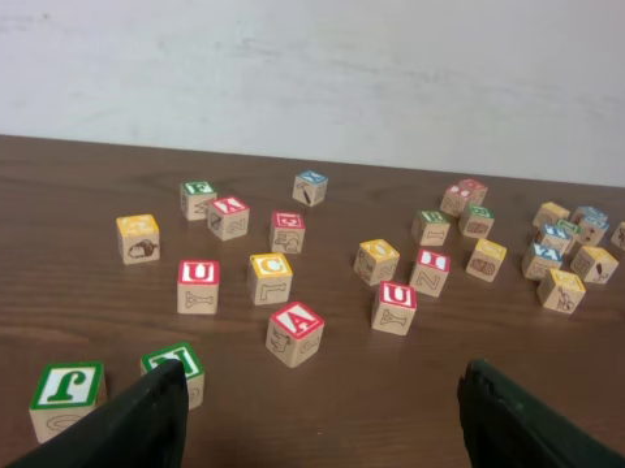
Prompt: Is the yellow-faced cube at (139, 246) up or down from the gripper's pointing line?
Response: Down.

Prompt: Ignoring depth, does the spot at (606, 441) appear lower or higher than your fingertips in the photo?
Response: Lower.

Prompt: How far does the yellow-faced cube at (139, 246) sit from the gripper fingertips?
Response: Roughly 0.306 m.

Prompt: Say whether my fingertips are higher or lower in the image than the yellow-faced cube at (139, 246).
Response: Lower.

